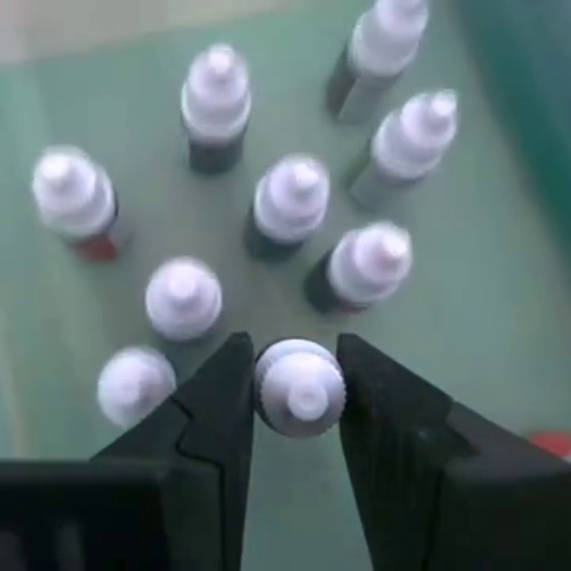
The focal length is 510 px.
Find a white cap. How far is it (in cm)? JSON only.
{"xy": [137, 383], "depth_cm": 10.4}
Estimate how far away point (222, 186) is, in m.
0.16
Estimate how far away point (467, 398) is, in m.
0.15
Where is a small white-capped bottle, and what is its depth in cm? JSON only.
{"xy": [214, 89], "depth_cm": 11.9}
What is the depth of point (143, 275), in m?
0.15
